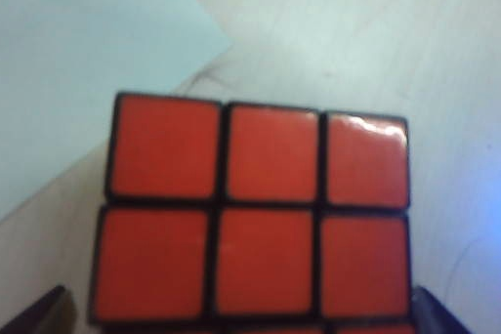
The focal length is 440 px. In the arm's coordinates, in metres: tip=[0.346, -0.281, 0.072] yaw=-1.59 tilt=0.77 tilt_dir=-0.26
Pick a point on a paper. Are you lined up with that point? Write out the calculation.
Paper: pixel (77, 15)
Where the gripper would land, going straight down: (239, 294)
Offset right in the image ≈ -0.046 m
Offset up in the image ≈ 0.073 m
Image right, in the arm's axes = (cos(yaw), sin(yaw)) = (cos(-1.59), sin(-1.59)) = (-0.019, -1.000)
Image up, in the arm's axes = (-sin(yaw), cos(yaw)) = (1.000, -0.019)
Move = offset right · image right + offset up · image up = -0.046 · (-0.019, -1.000) + 0.073 · (1.000, -0.019) = (0.074, 0.045) m
Target = tip + move = (0.346, -0.281) + (0.074, 0.045) = (0.420, -0.236) m
Length of the move = √(0.074² + 0.045²) = 0.087 m
Lined up (within 0.02 m)? 0.087 ≥ 0.02, so no
